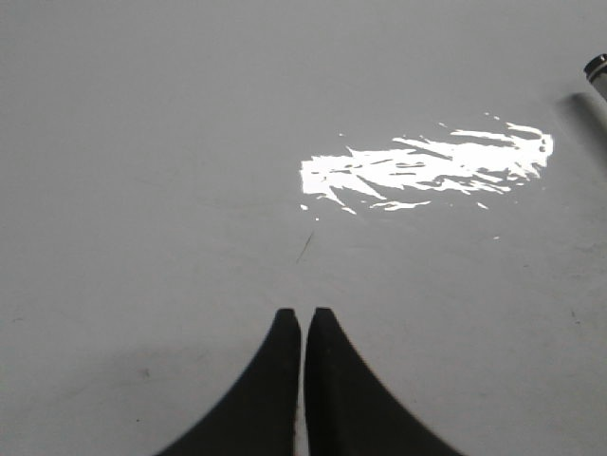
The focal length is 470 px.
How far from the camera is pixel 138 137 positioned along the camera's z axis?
242mm

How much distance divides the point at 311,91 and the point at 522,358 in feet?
0.54

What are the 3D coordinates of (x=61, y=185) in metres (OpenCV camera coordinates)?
(-0.119, -0.011, 0.231)

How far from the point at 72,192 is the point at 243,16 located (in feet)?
0.45

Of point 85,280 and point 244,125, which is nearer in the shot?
point 85,280

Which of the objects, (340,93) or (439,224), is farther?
(340,93)

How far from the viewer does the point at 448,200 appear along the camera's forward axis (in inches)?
9.00

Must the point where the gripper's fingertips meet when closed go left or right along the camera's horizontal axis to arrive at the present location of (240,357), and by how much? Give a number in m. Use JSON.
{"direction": "left", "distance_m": 0.027}

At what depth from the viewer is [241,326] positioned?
0.669 feet

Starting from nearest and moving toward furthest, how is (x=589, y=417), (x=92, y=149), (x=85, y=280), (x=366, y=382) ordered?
1. (x=366, y=382)
2. (x=589, y=417)
3. (x=85, y=280)
4. (x=92, y=149)

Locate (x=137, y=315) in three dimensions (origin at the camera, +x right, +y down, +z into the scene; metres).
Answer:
(-0.073, 0.047, 0.205)

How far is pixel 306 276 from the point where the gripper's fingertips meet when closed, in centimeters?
9.7

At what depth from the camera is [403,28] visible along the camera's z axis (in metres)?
0.27

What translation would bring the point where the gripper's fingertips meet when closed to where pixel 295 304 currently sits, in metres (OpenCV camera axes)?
(-0.003, 0.009, 0.092)

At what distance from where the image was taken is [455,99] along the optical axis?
253mm

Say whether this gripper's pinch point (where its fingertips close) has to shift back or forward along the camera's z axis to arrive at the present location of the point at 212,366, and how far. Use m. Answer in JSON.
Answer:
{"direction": "forward", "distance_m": 0.081}

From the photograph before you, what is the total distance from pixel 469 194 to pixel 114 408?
18.4cm

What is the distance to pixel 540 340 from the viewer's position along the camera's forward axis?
199 millimetres

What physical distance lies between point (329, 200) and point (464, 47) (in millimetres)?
123

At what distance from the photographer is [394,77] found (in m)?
0.26

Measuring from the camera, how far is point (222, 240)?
22.0cm

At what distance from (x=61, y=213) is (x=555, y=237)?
233 mm

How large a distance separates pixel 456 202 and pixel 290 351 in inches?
6.29

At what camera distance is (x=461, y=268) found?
0.702 feet

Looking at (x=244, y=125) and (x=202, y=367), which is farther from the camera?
(x=244, y=125)

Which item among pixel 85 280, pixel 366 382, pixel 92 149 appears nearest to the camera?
pixel 366 382

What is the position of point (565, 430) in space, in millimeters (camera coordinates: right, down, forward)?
(102, 86, 184)
